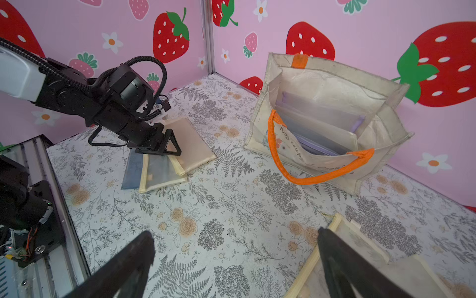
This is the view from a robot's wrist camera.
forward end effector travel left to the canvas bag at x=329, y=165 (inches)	8.3
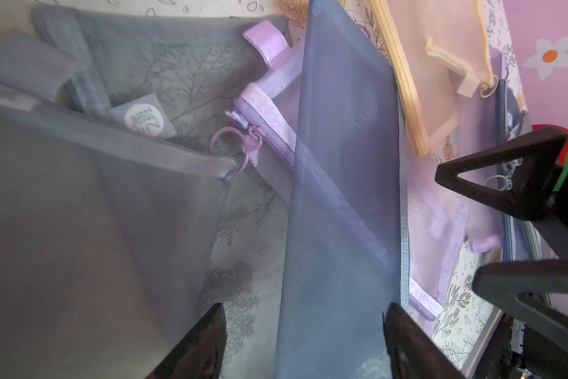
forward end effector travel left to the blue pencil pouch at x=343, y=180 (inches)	2.7
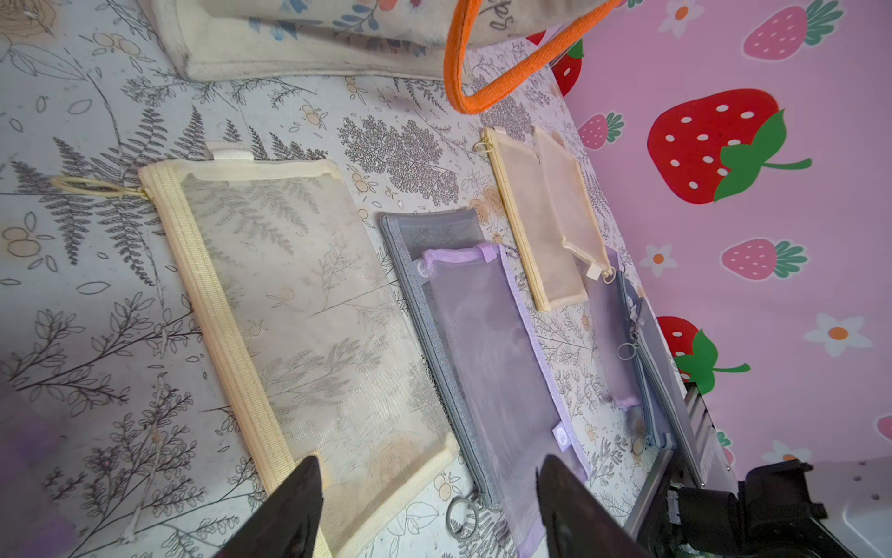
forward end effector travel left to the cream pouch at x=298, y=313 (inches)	4.2
